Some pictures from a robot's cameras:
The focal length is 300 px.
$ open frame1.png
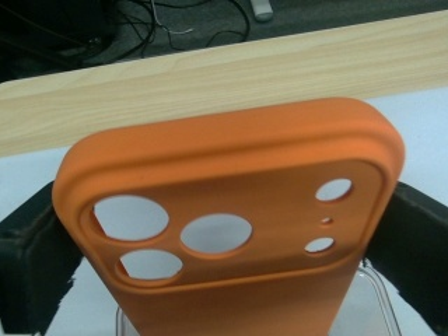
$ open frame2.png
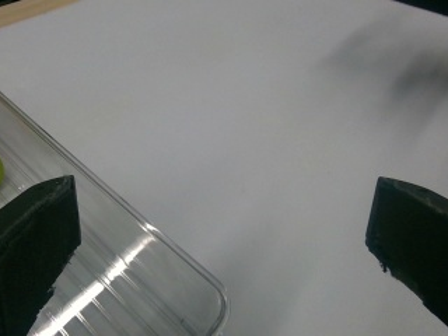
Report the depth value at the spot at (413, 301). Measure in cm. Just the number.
19.1

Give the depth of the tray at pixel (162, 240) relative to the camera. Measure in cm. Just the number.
18.8

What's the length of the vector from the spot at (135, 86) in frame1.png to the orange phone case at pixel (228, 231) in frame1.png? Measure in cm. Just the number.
16.7

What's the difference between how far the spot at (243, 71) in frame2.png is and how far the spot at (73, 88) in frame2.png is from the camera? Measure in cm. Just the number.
5.1

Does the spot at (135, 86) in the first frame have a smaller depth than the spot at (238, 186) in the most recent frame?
no

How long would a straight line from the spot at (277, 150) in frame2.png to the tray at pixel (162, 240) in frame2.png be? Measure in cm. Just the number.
12.0

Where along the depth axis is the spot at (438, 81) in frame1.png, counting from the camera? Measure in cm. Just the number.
27.0

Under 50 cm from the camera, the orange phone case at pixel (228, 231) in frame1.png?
yes

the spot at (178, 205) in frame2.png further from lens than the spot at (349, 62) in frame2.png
no

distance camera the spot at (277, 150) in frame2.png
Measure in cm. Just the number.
25.3

